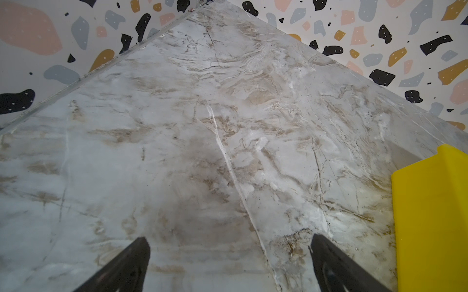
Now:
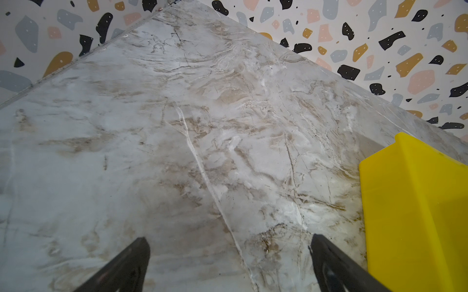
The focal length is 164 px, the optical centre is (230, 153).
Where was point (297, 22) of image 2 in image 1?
[329, 24]
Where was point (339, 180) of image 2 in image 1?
[369, 190]
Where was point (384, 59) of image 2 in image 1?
[424, 65]
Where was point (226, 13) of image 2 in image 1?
[256, 14]
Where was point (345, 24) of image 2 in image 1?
[383, 26]
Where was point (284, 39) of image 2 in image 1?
[314, 41]
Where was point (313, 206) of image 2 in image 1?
[340, 215]
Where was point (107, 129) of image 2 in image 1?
[145, 122]
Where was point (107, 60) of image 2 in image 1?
[146, 58]
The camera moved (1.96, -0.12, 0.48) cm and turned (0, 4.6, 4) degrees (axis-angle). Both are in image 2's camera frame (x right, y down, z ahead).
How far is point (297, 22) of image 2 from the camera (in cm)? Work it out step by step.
Same point in image 1: (329, 24)
Lens distortion: small, but non-square pixels can throw off triangulation
Depth by eye ≈ 42.7 cm
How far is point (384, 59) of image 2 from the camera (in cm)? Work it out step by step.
Same point in image 1: (424, 65)
Lens distortion: small, but non-square pixels can throw off triangulation
Depth by eye ≈ 43.0 cm
